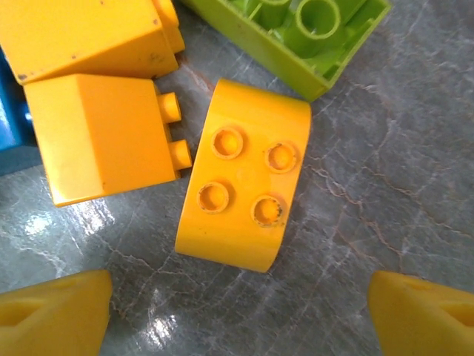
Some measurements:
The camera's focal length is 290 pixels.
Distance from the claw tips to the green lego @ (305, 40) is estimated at 8 centimeters.
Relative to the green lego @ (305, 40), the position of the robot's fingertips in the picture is lower.
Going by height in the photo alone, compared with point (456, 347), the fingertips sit higher.
